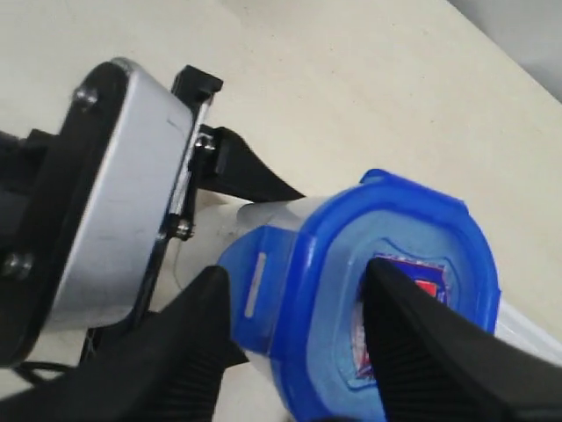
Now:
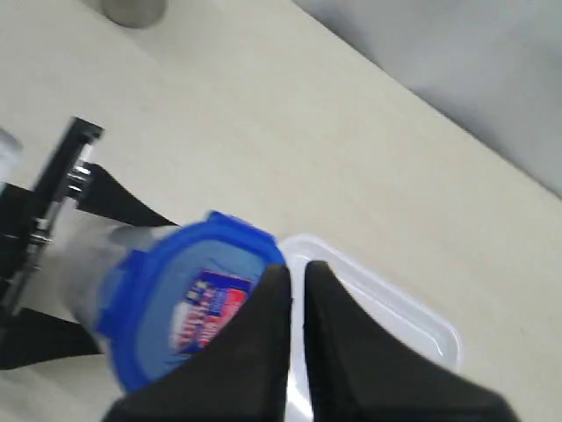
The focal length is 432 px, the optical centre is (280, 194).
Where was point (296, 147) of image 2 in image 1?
[402, 133]
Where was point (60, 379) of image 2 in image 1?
hidden
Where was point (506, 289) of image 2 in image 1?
out of view
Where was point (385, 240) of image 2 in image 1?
[504, 246]
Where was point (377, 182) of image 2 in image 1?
[492, 177]
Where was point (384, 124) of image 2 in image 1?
[497, 107]
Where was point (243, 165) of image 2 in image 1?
[344, 154]
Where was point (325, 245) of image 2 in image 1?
hidden
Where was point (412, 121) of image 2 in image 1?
[527, 105]
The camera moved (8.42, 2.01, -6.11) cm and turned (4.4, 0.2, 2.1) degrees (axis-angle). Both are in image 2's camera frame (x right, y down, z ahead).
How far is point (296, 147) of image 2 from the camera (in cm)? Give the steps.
Match in image 1: (402, 133)
Lens distortion: small
Without the rotation = (402, 133) rotated by (-4.4, -0.2, -2.1) degrees = (398, 162)
Shift in x = 398 − 296 = 102 px
Pixels from centre = 398 − 280 = 118 px
Depth = (focal length × move right − pixels from centre × move ahead) ÷ shift = (432 × 8.42 − 118 × (-6.11)) ÷ 102 = (3637.44 − (-720.98)) ÷ 102 = 4358.42 ÷ 102 = 42.7 cm
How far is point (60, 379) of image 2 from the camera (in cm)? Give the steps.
Match in image 1: hidden, so can't triangulate
Depth by eye ≈ 31.2 cm
